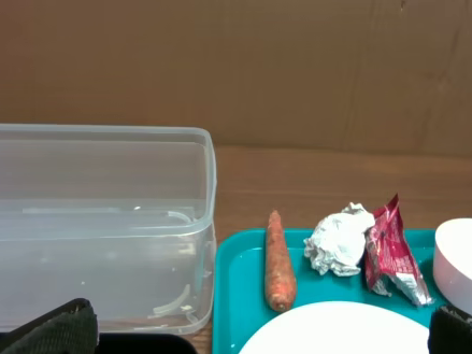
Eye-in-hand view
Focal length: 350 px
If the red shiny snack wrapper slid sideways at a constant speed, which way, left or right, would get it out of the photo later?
left
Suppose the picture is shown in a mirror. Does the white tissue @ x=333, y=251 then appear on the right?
no
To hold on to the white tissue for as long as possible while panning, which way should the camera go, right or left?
right
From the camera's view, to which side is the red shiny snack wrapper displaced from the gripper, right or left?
right
